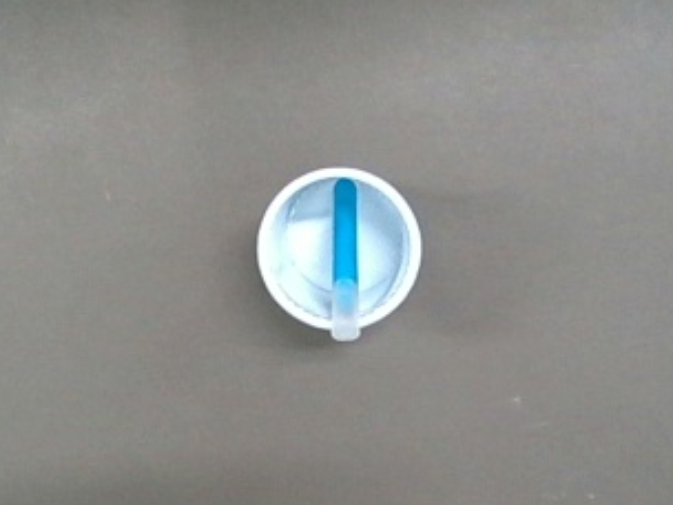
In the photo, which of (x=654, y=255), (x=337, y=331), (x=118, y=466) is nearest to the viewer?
(x=337, y=331)

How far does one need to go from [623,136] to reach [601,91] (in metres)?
0.032

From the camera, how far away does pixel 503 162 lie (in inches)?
22.40

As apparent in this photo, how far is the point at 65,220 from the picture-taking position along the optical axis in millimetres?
592

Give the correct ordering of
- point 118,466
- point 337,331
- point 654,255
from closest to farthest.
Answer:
point 337,331 < point 654,255 < point 118,466

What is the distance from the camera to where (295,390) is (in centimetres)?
59.0

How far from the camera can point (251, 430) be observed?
0.594 meters

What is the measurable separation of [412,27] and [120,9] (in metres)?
0.191

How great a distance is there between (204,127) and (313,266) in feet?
0.385

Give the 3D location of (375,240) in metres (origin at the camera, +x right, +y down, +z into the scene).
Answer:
(0.026, -0.007, 0.569)

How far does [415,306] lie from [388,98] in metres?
0.138

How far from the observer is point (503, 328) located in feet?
1.892

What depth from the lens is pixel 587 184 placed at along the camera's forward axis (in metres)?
0.566

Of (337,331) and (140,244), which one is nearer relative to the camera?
(337,331)

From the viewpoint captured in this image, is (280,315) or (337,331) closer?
(337,331)

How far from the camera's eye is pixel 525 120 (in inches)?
22.27

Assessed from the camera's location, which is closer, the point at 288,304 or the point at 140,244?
the point at 288,304

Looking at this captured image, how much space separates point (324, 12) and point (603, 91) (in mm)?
187

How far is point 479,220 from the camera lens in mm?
572

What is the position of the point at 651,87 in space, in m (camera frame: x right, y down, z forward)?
(0.202, -0.105, 0.559)

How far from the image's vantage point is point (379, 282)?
22.40 inches

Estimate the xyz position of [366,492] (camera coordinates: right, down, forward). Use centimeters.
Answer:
(2.1, 17.0, 59.2)

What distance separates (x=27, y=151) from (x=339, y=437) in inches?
11.38
